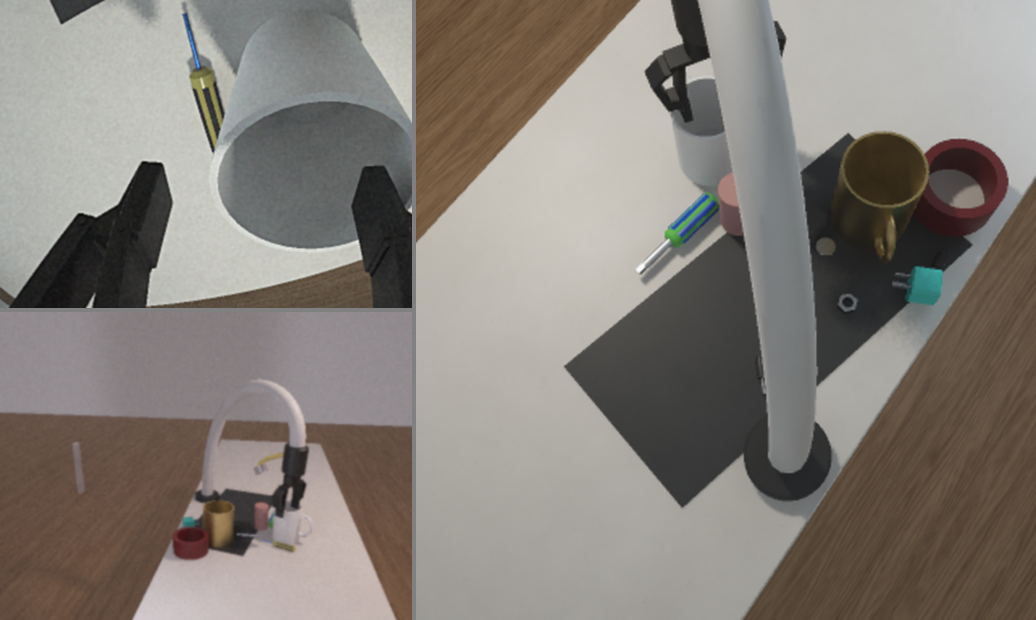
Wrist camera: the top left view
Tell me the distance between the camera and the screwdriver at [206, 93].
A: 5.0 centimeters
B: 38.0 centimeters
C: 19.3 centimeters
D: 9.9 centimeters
C
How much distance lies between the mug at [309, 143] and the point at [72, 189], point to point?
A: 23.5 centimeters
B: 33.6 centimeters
A
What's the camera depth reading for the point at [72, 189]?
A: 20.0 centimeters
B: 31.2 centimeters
B
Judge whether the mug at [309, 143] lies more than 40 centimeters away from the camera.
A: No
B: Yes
A
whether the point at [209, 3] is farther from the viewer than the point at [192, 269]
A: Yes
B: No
B
